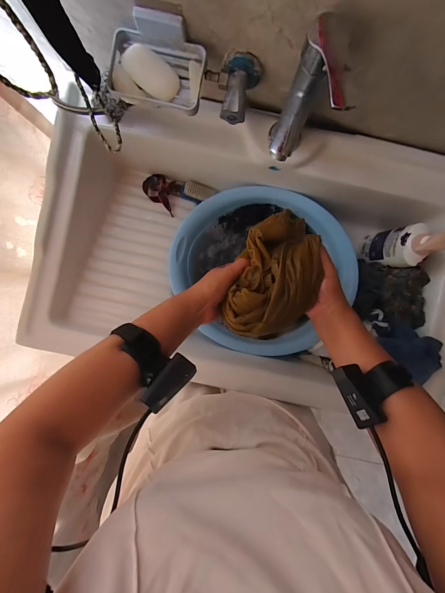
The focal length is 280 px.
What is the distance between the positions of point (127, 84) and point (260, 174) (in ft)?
0.869

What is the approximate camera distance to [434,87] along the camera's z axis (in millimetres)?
380

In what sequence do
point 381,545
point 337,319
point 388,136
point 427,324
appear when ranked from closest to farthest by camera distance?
point 381,545, point 337,319, point 388,136, point 427,324

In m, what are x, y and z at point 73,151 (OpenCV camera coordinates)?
(-0.275, -0.267, 0.510)

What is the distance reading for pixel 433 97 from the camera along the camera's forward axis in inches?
15.60

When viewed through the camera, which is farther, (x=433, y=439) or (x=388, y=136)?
(x=388, y=136)

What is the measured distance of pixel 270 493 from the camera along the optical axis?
243 mm

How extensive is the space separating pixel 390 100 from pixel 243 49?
230 mm

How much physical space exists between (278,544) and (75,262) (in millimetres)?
544

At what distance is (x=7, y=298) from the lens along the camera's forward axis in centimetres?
57.8

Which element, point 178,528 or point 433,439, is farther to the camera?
point 433,439

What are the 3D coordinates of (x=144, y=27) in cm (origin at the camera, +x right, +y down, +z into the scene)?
(-10.2, -35.3, 36.3)

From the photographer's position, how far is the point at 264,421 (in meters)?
0.388

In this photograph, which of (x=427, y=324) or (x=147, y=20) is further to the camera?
(x=427, y=324)

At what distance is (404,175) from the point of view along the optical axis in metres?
0.519

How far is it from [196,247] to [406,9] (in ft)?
1.496

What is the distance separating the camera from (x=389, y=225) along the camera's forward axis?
2.103 ft

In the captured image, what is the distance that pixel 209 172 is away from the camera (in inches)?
23.65

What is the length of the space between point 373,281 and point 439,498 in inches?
15.86

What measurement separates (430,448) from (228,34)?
21.45 inches

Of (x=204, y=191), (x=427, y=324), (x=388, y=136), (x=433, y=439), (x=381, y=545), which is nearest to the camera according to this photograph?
(x=381, y=545)

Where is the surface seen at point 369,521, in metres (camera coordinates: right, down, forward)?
(0.122, 0.186, 0.228)

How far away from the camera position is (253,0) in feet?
1.023
